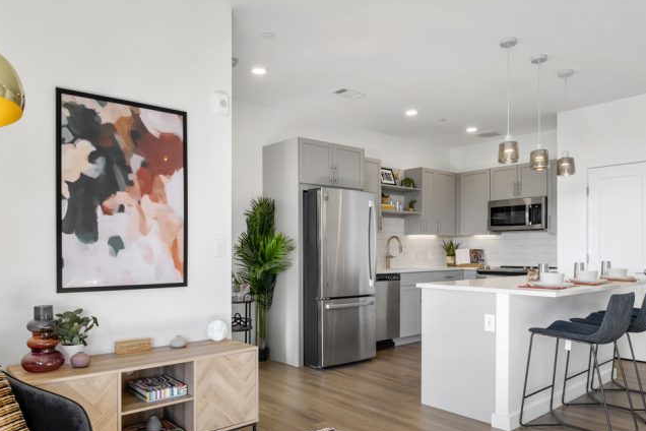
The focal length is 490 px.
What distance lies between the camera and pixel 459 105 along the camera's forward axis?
19.1 feet

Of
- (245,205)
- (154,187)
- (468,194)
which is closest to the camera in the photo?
(154,187)

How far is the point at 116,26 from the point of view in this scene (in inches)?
116

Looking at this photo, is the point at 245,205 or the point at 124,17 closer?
the point at 124,17

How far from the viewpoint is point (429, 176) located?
7.26 meters

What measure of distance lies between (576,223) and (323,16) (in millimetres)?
3969

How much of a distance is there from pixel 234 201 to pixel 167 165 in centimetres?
234

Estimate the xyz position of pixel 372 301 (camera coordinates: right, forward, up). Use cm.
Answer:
(53, 544, -96)

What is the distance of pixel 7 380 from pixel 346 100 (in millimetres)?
4462

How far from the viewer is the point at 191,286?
3098mm

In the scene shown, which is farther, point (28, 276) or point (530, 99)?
point (530, 99)

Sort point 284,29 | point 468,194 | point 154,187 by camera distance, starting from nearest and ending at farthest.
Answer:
point 154,187 < point 284,29 < point 468,194

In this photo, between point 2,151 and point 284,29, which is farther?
point 284,29

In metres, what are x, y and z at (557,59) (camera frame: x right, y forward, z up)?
(1.99, 4.47, 1.32)

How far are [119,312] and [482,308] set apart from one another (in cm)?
239

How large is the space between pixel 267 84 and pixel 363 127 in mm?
2110

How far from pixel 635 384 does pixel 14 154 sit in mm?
5057

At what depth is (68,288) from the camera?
2.60m

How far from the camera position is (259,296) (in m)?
5.17

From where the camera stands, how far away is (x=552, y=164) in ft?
22.0

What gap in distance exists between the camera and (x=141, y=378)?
9.11 feet

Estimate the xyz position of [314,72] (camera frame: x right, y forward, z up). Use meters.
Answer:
(-0.09, 4.73, 1.31)

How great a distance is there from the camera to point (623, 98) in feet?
18.2
